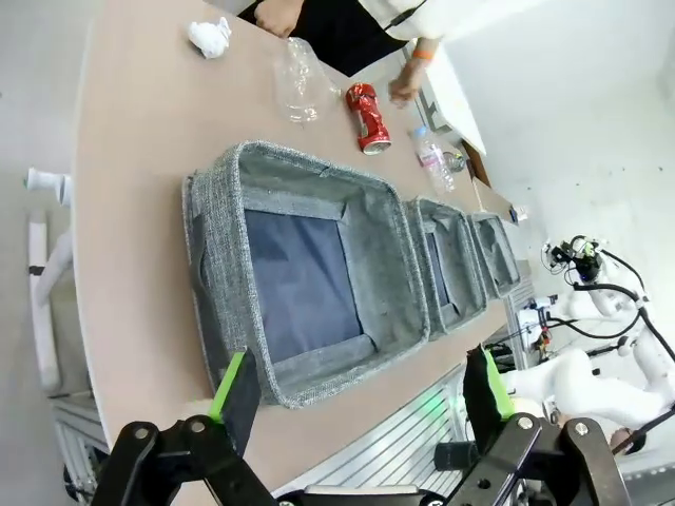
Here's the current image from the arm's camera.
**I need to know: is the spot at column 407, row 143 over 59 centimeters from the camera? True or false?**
True

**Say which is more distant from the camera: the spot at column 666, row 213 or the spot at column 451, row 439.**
Of the spot at column 666, row 213 and the spot at column 451, row 439, the one with the larger depth is the spot at column 666, row 213.

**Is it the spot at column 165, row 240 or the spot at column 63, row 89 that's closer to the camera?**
In this photo, of the spot at column 165, row 240 and the spot at column 63, row 89, the one closer to the camera is the spot at column 165, row 240.

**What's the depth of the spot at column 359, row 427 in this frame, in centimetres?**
The distance between the lens and the spot at column 359, row 427 is 45.6 centimeters.

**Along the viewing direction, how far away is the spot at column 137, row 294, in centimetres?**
The range from the camera to the spot at column 137, row 294 is 28.0 centimeters.

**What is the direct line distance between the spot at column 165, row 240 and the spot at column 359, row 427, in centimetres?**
Between the spot at column 165, row 240 and the spot at column 359, row 427, the distance is 32.6 centimeters.

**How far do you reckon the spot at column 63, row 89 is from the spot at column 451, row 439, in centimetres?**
A string stretched from the spot at column 63, row 89 to the spot at column 451, row 439 would measure 167.3 centimeters.

